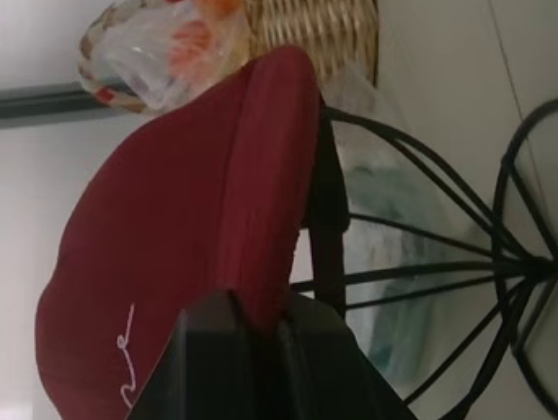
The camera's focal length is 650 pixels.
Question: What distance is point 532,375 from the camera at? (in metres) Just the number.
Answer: 0.298

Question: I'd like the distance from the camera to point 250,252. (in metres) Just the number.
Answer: 0.092

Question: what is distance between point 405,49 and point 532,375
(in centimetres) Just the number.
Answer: 25.6

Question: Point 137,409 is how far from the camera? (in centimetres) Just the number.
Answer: 7.1

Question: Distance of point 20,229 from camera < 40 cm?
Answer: No.

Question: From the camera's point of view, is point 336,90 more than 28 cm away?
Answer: Yes.

